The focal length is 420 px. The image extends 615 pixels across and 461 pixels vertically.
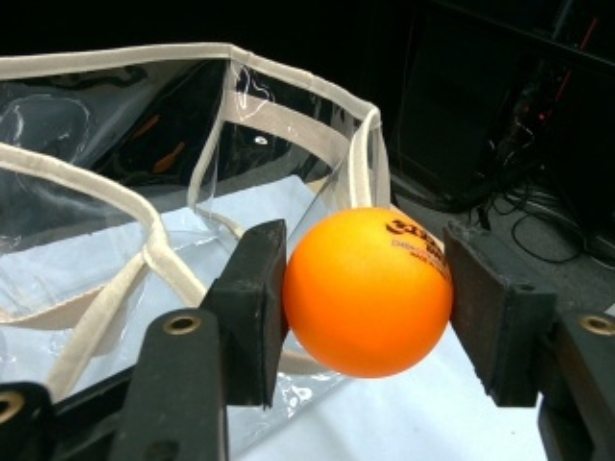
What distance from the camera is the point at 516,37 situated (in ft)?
3.19

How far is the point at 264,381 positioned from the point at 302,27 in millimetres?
1248

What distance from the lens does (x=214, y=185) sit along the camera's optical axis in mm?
391

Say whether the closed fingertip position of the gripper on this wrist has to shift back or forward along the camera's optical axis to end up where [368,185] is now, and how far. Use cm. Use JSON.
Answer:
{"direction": "forward", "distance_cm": 8.6}

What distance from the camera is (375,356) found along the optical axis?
8.4 cm

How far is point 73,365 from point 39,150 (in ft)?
0.57

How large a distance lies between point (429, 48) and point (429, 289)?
1.44m

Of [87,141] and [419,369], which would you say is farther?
[419,369]

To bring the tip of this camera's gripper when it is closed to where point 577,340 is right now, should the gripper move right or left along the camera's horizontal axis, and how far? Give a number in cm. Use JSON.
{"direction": "right", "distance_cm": 2.4}

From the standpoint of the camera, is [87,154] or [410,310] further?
[87,154]

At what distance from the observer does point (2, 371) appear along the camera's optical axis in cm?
30.7

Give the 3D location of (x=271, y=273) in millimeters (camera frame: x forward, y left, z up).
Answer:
(81, 7, -8)

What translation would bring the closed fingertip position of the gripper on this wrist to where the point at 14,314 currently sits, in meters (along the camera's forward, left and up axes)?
(0.076, 0.142, -0.030)

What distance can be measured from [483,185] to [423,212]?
26.8cm

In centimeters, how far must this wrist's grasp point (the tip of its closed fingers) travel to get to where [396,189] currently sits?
161.9

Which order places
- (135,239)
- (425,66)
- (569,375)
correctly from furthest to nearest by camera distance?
(425,66) → (135,239) → (569,375)

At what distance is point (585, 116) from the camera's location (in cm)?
149.2

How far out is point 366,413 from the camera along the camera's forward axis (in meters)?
0.30

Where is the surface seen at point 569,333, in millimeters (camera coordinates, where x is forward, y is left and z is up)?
(61, -40, -16)

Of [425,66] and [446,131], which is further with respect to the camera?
[446,131]

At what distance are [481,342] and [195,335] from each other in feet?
0.17

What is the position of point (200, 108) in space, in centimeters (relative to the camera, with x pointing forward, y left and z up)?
(34.9, 8.7, 10.1)

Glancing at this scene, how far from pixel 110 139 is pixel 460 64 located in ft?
4.25

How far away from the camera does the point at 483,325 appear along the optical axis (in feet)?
0.25

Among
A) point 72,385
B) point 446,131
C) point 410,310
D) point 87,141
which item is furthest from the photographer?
point 446,131

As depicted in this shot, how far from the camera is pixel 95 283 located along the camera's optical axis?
376mm

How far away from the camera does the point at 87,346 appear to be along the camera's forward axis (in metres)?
0.16
